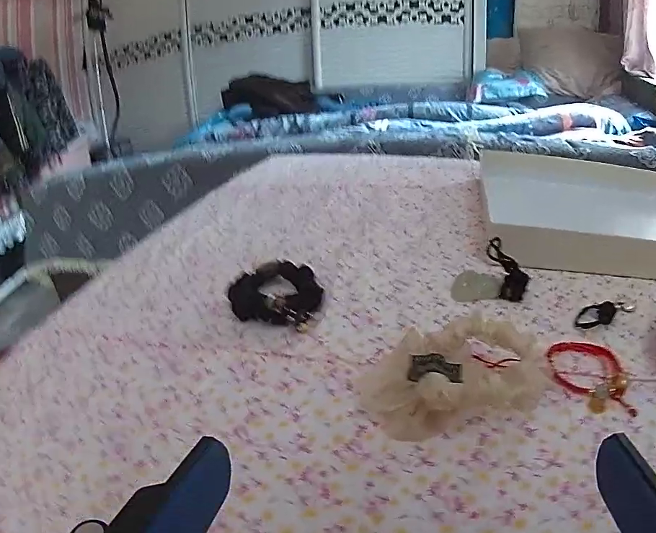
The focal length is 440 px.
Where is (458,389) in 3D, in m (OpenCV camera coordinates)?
(0.058, 0.055, 0.191)

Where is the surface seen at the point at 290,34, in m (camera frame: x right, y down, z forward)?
(-0.309, -1.537, 2.688)

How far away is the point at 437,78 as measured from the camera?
101.81 inches

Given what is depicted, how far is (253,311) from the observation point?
0.939ft

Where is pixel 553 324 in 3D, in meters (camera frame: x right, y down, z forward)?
(0.139, 0.034, 0.250)

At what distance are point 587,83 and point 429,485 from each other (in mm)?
2684

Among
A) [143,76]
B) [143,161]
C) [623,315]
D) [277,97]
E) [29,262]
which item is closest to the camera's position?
[623,315]

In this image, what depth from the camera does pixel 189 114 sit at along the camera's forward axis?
306.4 centimetres

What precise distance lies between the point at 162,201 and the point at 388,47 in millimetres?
2092

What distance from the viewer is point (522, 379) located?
0.654ft

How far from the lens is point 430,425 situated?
0.194 metres

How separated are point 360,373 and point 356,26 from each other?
2.830m

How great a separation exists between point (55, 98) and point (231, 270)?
8.910 ft

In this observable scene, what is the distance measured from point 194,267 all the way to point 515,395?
275 mm

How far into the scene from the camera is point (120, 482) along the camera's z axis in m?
0.178

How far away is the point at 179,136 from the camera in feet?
10.367

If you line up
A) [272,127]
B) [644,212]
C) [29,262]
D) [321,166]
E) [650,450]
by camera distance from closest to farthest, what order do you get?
1. [650,450]
2. [644,212]
3. [321,166]
4. [29,262]
5. [272,127]

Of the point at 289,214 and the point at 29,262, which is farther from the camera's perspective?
the point at 29,262

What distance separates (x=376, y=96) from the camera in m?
2.495

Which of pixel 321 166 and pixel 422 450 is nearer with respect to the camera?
pixel 422 450

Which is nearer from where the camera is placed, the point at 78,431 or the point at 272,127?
the point at 78,431

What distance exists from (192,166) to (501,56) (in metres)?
2.313

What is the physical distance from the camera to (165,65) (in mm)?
2921
